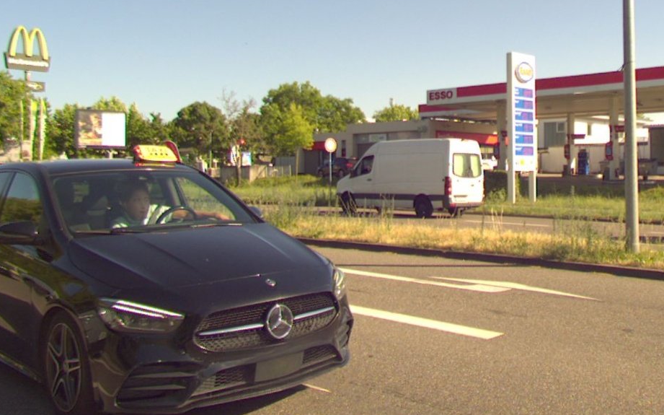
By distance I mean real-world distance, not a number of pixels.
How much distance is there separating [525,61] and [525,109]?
2.05m

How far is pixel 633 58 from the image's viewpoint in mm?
9172

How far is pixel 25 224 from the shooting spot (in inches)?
225

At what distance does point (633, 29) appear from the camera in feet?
30.2

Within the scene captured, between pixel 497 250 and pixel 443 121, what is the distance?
153ft

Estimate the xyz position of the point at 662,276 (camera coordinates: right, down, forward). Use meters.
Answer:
(4.03, 0.83, 8.38)

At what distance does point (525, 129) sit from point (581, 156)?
70.3 feet

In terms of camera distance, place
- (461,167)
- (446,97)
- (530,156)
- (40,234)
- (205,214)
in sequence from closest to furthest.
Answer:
(40,234) → (205,214) → (461,167) → (530,156) → (446,97)

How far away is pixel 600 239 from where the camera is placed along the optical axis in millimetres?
9937

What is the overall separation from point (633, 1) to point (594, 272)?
3.63 metres

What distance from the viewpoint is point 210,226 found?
530cm

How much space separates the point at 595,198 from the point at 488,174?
488 inches

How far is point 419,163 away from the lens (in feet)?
78.1

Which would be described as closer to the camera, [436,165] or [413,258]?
[413,258]

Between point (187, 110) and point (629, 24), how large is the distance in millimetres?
69100

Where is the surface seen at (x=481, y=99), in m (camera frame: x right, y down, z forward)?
(8.93, -6.18, 41.83)

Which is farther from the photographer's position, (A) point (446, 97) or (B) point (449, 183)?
(A) point (446, 97)

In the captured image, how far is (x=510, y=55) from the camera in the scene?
30.0 meters

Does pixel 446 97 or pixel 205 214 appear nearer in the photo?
pixel 205 214

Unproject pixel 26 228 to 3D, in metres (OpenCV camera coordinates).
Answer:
(-1.86, 0.11, 4.79)

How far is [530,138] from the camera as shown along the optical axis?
31.1m

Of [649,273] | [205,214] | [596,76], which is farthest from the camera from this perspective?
[596,76]

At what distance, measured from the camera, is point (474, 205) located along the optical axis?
22.1 meters
